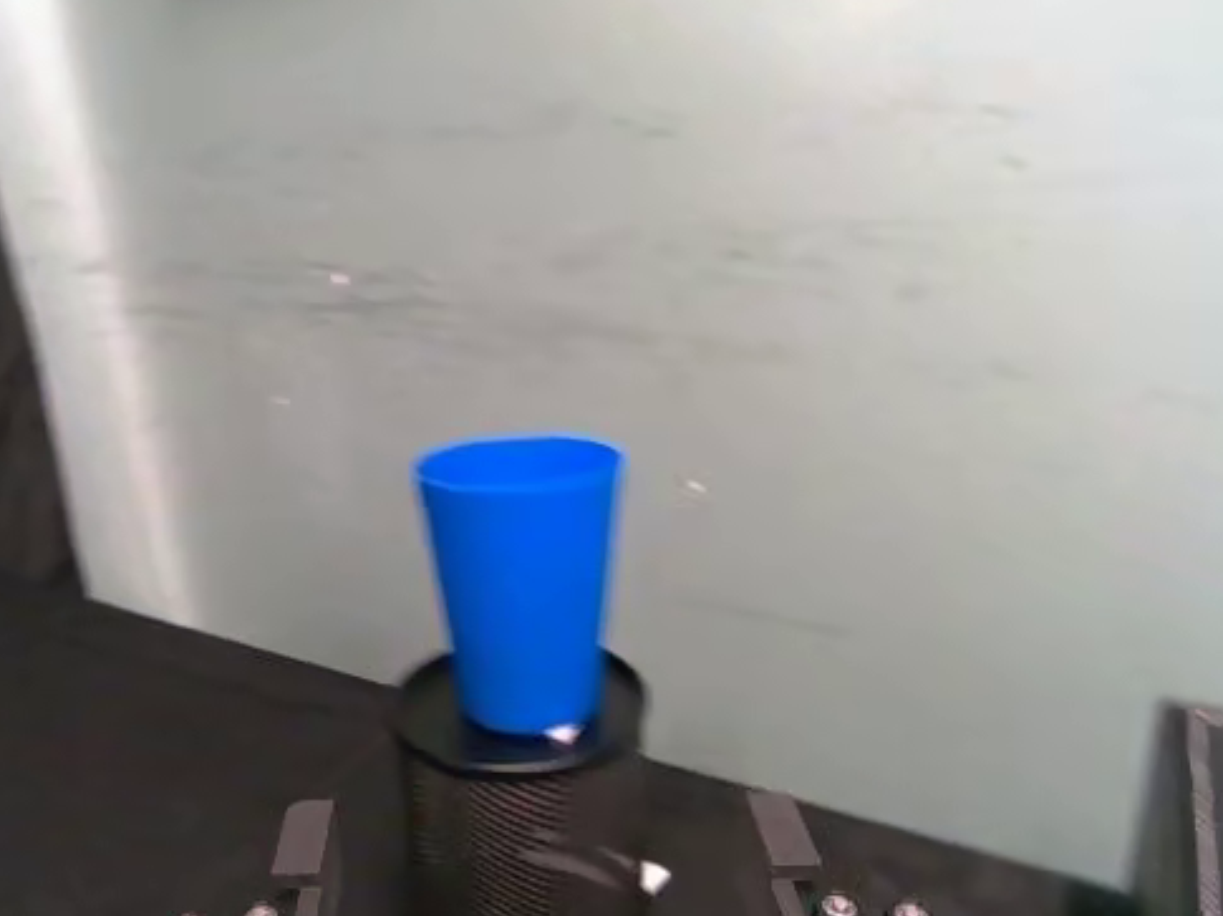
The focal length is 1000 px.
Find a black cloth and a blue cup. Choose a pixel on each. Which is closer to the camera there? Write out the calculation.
Black cloth: pixel (84, 770), depth ≈ 48.1 cm
Blue cup: pixel (523, 505), depth ≈ 27.3 cm
Depths: 27.3 < 48.1
Closer: blue cup
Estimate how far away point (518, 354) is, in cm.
75.6
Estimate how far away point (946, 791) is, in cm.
66.3
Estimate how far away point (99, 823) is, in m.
0.437
